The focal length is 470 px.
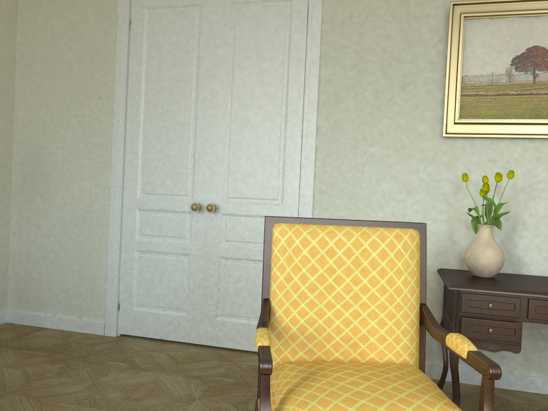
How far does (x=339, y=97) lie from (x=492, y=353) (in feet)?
6.53

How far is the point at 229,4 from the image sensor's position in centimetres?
353

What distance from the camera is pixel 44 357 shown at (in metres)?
3.23

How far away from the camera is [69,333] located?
3799 millimetres

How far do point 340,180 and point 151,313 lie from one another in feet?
5.88

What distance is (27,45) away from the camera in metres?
3.97

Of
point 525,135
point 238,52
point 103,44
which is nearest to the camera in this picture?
point 525,135

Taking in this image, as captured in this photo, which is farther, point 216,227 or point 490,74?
point 216,227

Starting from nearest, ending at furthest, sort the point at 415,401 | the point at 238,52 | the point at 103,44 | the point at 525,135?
the point at 415,401 → the point at 525,135 → the point at 238,52 → the point at 103,44

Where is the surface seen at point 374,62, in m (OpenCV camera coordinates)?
(0.69, -0.98, 3.27)

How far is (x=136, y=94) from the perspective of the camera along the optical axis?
147 inches

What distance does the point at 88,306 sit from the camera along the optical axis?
3835 millimetres

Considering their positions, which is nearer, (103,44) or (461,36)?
(461,36)

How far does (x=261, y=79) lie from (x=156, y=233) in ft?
4.67

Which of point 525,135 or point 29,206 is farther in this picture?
point 29,206

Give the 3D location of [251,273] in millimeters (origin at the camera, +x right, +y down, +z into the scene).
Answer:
(-168, 504, 3509)

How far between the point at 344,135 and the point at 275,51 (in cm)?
81

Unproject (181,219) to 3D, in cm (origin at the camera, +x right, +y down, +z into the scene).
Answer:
(-71, 10, 364)

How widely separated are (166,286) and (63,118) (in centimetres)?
162

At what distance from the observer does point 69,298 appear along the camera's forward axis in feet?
12.7

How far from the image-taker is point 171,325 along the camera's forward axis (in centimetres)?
366

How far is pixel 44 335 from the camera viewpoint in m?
3.70

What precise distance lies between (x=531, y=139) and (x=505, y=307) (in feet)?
4.11
